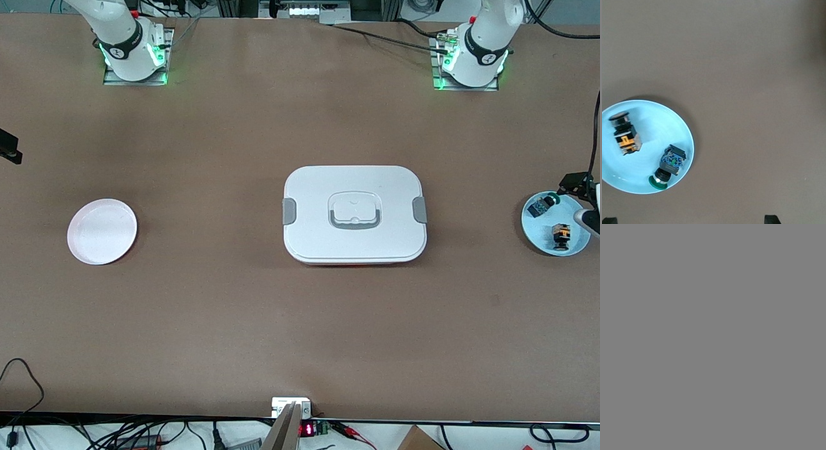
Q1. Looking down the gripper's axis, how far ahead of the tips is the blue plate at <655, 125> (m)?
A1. 0.277 metres

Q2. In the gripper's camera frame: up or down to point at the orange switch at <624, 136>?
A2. up

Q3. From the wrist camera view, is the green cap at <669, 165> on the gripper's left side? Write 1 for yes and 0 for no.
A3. 1

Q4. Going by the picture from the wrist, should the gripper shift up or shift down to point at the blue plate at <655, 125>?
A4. up

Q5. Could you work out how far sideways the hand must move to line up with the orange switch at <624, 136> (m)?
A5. 0.126 metres left

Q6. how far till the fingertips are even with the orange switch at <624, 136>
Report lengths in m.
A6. 0.240 metres

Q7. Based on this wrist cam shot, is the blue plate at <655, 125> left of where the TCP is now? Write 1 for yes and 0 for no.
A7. 1

